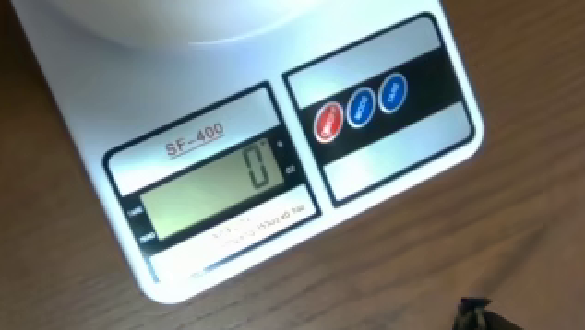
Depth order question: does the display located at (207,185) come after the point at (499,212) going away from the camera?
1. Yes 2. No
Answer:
2.
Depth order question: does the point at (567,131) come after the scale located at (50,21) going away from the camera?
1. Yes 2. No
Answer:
1.
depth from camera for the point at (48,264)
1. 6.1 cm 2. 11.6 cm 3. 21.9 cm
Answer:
3.
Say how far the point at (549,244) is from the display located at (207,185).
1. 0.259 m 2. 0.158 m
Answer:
2.
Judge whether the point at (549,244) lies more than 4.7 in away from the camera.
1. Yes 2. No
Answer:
1.
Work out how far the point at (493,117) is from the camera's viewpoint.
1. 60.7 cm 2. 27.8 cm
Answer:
2.
